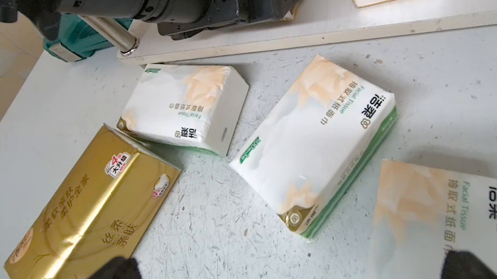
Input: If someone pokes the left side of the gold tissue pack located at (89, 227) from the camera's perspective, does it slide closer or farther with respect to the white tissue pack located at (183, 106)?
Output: closer
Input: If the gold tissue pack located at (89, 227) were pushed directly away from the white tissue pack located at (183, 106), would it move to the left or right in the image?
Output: left
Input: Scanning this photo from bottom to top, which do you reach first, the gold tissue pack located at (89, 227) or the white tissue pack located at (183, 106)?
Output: the gold tissue pack
